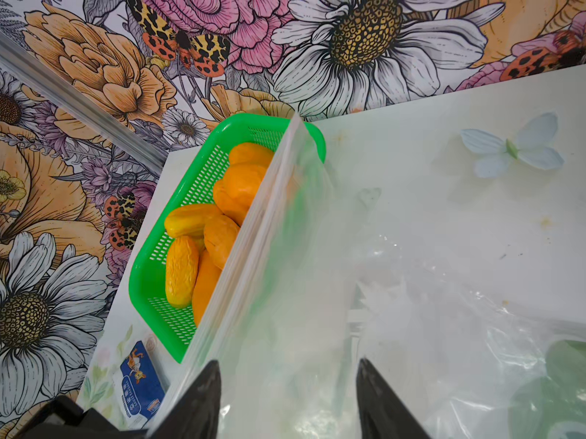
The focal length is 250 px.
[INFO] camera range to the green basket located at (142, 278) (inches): 17.0
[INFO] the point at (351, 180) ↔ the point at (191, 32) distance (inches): 13.5
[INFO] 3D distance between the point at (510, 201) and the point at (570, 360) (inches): 6.7
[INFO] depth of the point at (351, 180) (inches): 17.0
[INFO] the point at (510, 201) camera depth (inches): 12.7
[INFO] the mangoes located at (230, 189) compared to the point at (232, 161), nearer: mangoes located at (230, 189)
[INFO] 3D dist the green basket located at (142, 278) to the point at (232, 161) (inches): 10.1
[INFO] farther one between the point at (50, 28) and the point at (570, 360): point at (50, 28)
